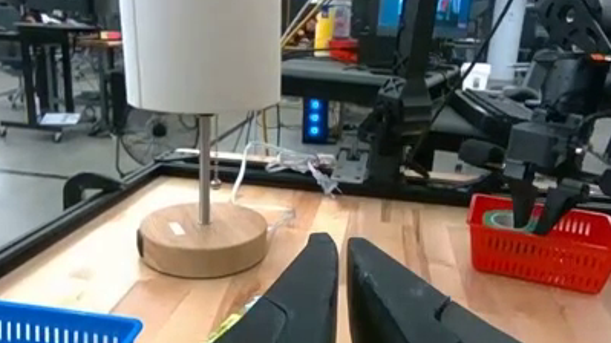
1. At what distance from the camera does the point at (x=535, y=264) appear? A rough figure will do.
22 in
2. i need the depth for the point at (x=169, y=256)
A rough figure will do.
21 in
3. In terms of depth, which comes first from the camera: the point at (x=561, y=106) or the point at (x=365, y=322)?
the point at (x=365, y=322)
